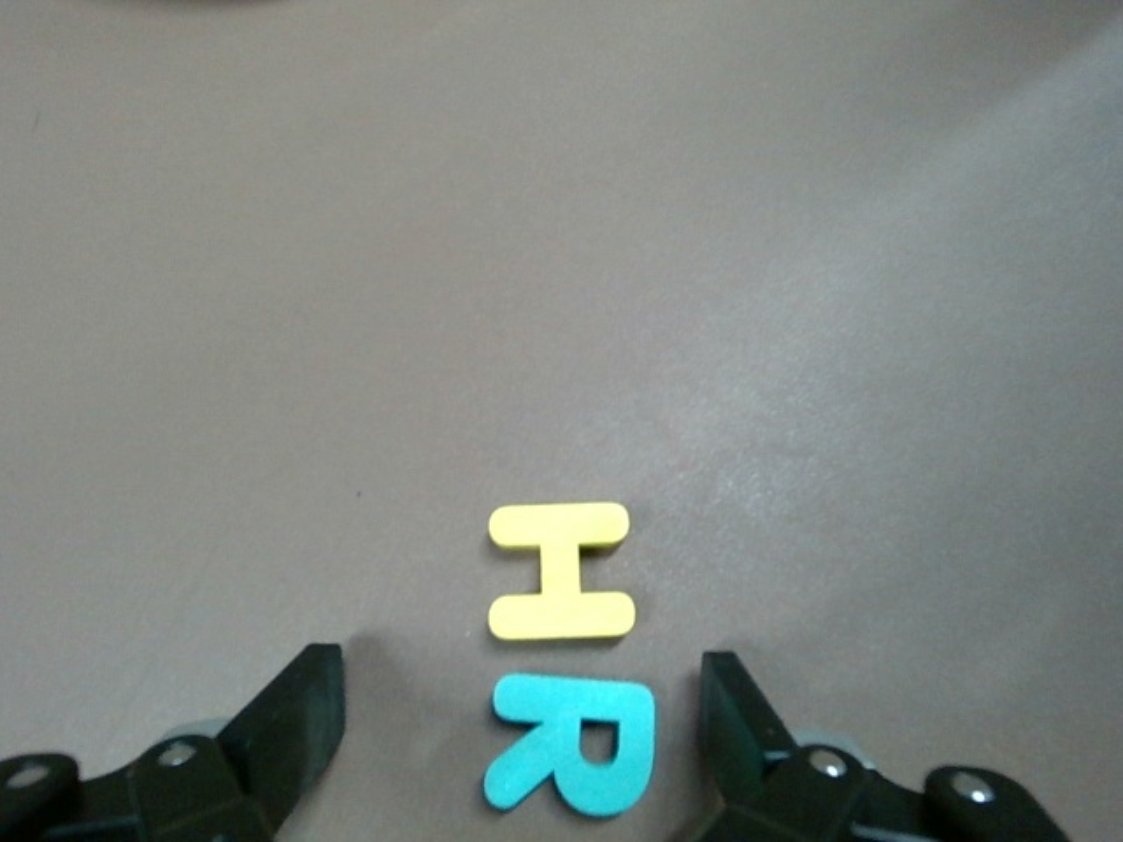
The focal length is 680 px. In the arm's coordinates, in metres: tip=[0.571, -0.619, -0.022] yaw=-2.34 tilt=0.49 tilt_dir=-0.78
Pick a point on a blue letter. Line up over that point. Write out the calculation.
Blue letter: pixel (551, 702)
Spot straight below the gripper: (524, 685)
Error right in the picture ≈ 0.007 m
Error up in the picture ≈ -0.004 m
Picture right, in the arm's axes = (cos(yaw), sin(yaw)) = (cos(-2.34), sin(-2.34)) = (-0.696, -0.718)
Picture up, in the arm's axes = (-sin(yaw), cos(yaw)) = (0.718, -0.696)
Move = error right · picture right + error up · picture up = 0.007 · (-0.696, -0.718) + (-0.004) · (0.718, -0.696) = (-0.008, -0.002) m
Target = tip + move = (0.571, -0.619) + (-0.008, -0.002) = (0.563, -0.621) m
Length of the move = √((-0.008)² + (-0.002)²) = 0.008 m
Lined up already (within 0.02 m)? 0.008 < 0.02, so yes
